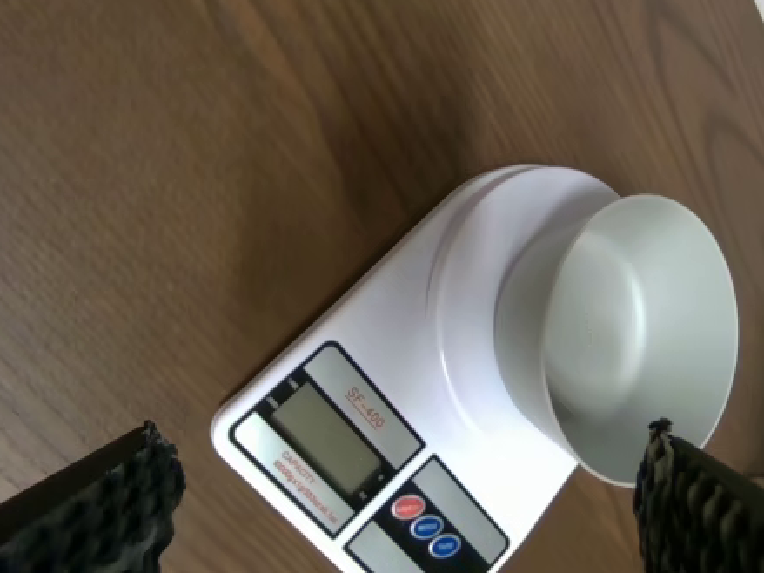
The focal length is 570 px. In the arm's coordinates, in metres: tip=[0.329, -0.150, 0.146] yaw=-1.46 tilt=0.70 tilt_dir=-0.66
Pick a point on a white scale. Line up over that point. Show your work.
White scale: at (376, 434)
Going straight down, the gripper lands at: (214, 357)
Gap right in the picture ~ 0.064 m
Gap up in the picture ~ -0.034 m
Picture right, in the arm's axes = (cos(yaw), sin(yaw)) = (cos(-1.46), sin(-1.46)) = (0.111, -0.994)
Picture up, in the arm's axes = (-sin(yaw), cos(yaw)) = (0.994, 0.111)
Move = gap right * picture right + gap up * picture up = 0.064 * (0.111, -0.994) + (-0.034) * (0.994, 0.111) = (-0.027, -0.067) m
Target = tip + move = (0.329, -0.150) + (-0.027, -0.067) = (0.302, -0.217) m
Distance to move = sqrt((-0.027)**2 + (-0.067)**2) = 0.072 m
Lined up before moving (within 0.02 m)? 0.072 >= 0.02, so no
